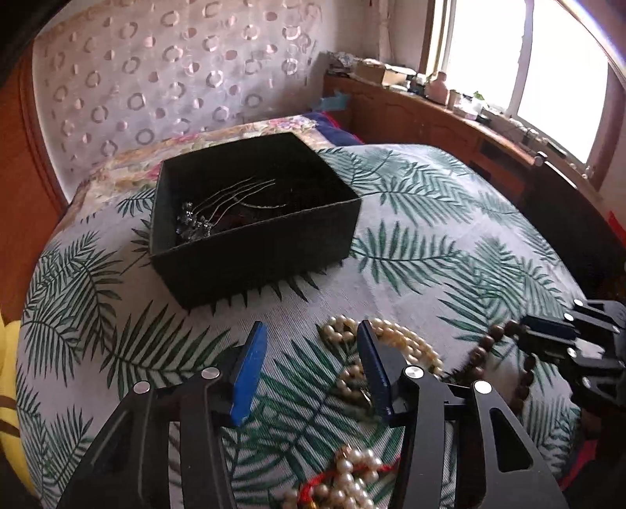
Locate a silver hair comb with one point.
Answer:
[211,215]

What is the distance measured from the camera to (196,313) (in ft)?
0.480

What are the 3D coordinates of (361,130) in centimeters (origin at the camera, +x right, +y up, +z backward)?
(37.7, 103.7, -160.9)

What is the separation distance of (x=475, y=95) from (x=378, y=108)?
70.1cm

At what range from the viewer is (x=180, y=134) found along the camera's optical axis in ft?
4.924

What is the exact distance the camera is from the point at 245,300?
0.156 m

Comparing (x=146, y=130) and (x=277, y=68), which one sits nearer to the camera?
(x=146, y=130)

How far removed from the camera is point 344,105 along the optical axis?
1536 mm

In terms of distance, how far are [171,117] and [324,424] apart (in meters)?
2.065

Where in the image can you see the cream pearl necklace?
(396, 342)

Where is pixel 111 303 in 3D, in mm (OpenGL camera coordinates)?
(-162, -30, -142)

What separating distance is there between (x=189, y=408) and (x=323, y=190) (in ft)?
0.538

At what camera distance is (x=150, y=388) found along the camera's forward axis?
6.2 centimetres

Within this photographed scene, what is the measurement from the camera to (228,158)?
0.196 meters

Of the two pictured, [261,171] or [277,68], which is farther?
[277,68]

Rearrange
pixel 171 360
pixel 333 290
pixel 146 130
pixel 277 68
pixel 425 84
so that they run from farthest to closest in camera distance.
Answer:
pixel 277 68, pixel 146 130, pixel 425 84, pixel 333 290, pixel 171 360

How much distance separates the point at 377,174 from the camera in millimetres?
273

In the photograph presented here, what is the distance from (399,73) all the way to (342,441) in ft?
6.284

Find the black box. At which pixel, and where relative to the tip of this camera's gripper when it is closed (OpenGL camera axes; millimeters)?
(250, 250), offset (-34, 43, 0)

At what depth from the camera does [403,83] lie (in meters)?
1.263
